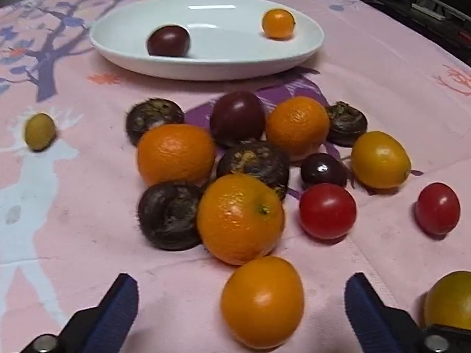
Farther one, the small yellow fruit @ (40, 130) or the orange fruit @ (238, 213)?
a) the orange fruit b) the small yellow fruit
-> b) the small yellow fruit
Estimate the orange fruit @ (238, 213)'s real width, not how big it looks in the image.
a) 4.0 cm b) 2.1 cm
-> a) 4.0 cm
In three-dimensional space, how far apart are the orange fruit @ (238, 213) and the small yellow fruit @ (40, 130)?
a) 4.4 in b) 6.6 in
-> b) 6.6 in
